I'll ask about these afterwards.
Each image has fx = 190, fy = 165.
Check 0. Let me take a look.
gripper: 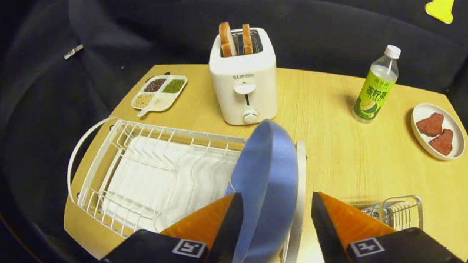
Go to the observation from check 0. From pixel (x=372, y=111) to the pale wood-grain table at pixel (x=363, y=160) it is 5.0 inches.
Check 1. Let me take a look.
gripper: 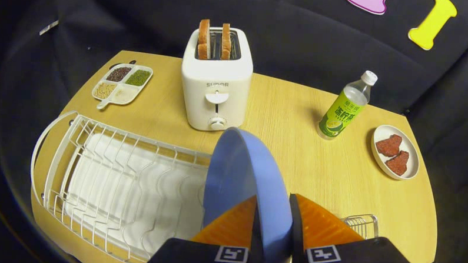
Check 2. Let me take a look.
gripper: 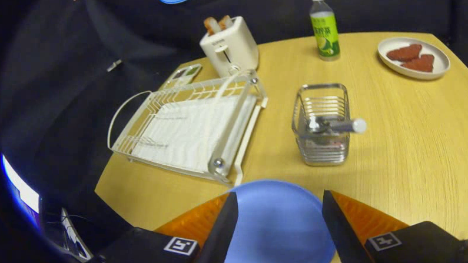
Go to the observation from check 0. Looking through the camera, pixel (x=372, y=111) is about 13.0 inches away.
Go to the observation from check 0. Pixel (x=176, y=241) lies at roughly 3.1 inches from the camera.
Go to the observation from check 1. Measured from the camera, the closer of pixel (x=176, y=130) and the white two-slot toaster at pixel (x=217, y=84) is the white two-slot toaster at pixel (x=217, y=84).
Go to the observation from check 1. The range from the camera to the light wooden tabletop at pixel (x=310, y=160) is 15.2 inches.
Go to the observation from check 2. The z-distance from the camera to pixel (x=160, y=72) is 40.5 inches.
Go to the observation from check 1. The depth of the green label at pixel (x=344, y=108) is 13.3 inches.
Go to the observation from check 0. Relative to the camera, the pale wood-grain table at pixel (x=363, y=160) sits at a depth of 12.3 inches.
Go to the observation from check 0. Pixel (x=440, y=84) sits 17.4 inches from the camera.
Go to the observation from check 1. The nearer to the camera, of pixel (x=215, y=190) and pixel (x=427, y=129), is pixel (x=215, y=190).
